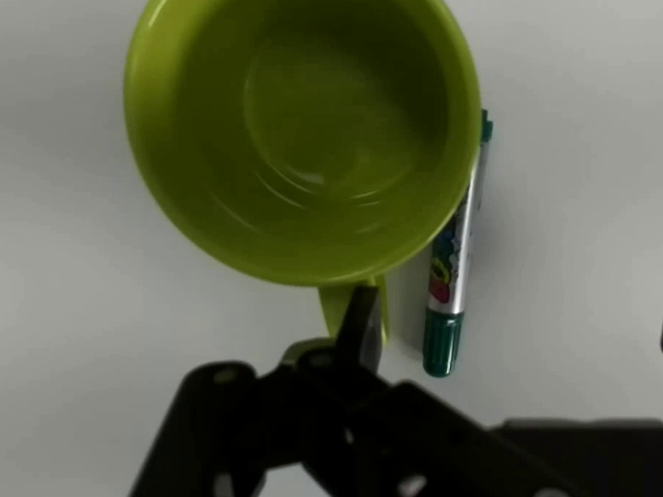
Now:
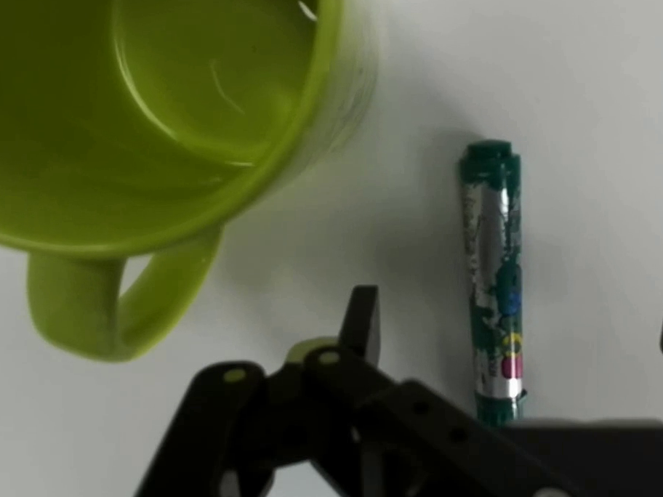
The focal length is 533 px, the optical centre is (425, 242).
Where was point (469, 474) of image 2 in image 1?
on the gripper
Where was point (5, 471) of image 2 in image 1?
[41, 313]
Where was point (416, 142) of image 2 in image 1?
hidden
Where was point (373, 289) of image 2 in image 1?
on the gripper
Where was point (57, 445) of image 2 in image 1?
[93, 297]
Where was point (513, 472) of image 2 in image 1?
on the gripper
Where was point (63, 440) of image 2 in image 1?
[100, 294]
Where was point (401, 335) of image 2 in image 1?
hidden
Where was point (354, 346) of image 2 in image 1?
on the gripper
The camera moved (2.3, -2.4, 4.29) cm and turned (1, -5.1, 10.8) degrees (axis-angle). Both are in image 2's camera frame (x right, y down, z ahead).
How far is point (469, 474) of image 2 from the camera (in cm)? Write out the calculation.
Match in image 1: it moves with the camera, so can't triangulate
Depth by eye ≈ 7.4 cm
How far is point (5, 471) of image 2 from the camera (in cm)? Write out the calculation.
Match in image 1: (41, 313)
Lens distortion: small
Corrected for the turn = (41, 313) rotated by (-1, 5.1, -10.8) degrees = (127, 381)
Parallax in x = 127 − 5 = 122 px
Pixels from centre = 127 − 425 = -298 px
Depth = (focal length × move right − pixels from centre × move ahead) ÷ parallax = (533 × 2.3 − (-298) × 4.29) ÷ 122 = (1225.9 − (-1278.42)) ÷ 122 = 2504.32 ÷ 122 = 20.5 cm
